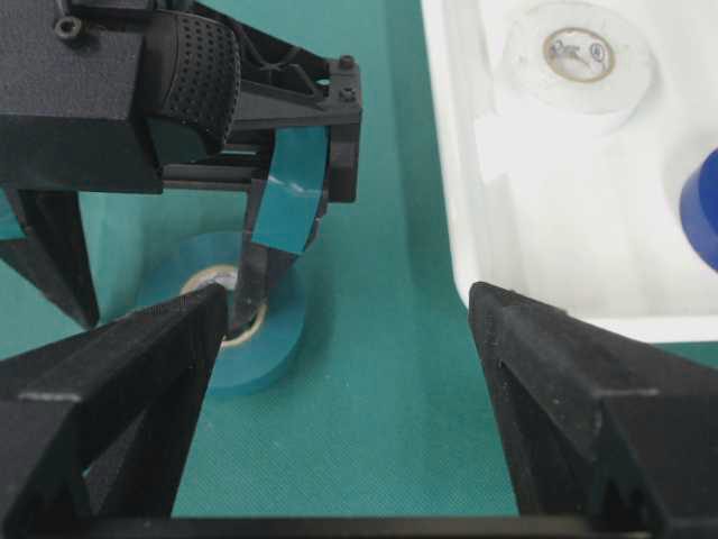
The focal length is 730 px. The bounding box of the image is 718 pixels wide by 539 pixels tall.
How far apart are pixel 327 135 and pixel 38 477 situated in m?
0.167

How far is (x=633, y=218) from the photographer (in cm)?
34.8

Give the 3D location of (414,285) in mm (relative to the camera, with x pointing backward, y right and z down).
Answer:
(-327, 28, 2)

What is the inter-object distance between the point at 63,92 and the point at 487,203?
0.223 meters

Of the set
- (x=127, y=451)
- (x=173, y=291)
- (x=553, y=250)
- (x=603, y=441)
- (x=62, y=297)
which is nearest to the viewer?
(x=603, y=441)

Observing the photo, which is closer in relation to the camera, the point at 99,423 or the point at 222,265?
the point at 99,423

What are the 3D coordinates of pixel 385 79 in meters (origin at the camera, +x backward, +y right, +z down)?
(-0.374, 0.017, -0.104)

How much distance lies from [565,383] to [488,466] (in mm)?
207

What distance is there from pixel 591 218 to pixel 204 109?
22.6 cm

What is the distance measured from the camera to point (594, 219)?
0.347 m

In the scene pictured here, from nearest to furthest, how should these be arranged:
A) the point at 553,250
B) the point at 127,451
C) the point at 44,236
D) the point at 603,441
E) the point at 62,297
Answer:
the point at 603,441
the point at 127,451
the point at 44,236
the point at 62,297
the point at 553,250

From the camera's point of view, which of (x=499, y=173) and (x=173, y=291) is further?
(x=499, y=173)

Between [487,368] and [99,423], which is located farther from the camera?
[487,368]

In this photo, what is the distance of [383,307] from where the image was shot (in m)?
0.323

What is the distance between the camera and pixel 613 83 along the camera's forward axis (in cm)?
35.8

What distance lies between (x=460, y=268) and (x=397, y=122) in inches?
3.98

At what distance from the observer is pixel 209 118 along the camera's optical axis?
0.178 meters

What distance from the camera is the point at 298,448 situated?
0.969ft

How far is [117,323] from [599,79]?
30.6 cm

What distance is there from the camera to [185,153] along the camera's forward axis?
187 mm

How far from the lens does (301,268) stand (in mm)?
328

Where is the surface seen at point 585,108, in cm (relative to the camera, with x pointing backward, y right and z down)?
(-35.1, 11.2, -8.4)

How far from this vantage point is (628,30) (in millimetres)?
373
